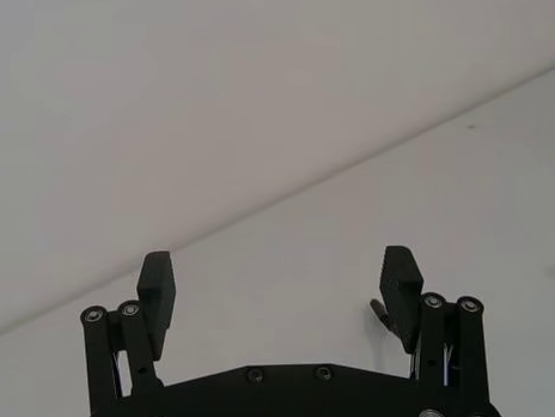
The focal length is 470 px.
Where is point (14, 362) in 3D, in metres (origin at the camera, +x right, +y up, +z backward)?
(-0.213, -0.125, -0.368)

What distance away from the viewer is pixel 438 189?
17.60 inches

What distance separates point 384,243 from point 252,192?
0.474 feet

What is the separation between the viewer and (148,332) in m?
0.139

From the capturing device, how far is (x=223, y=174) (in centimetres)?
44.6

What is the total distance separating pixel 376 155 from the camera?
53.0 cm

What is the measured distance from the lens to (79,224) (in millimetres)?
399

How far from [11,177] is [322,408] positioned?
1.106 ft

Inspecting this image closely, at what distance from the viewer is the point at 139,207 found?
1.379 ft

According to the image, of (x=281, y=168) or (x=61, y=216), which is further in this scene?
(x=281, y=168)

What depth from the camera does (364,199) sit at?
0.460m

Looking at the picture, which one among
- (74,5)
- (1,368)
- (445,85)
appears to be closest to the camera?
(74,5)

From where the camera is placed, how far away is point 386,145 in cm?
53.6

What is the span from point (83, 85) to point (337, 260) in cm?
23.8

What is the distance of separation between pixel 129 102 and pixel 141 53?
0.126 ft

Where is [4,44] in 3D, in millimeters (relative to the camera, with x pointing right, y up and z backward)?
(-182, 109, -314)

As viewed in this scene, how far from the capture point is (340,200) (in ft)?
1.530

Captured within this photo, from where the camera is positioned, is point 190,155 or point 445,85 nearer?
point 190,155

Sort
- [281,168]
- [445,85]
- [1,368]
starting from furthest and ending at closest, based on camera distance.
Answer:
1. [445,85]
2. [281,168]
3. [1,368]

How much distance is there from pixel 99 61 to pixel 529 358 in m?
0.349

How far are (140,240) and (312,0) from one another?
260mm

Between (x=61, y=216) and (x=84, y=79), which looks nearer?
(x=84, y=79)

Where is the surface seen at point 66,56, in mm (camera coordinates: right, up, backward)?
(-150, 107, -336)
